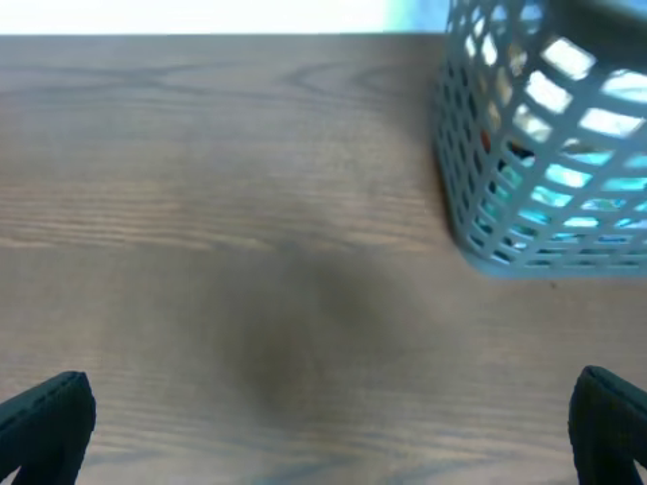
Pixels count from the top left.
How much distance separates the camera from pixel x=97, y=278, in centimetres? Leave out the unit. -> 40.0
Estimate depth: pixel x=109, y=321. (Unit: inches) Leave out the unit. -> 14.9
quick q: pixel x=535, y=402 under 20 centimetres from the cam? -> Nope.
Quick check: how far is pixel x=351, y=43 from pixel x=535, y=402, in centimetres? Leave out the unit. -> 48.5
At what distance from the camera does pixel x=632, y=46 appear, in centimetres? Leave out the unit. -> 18.4
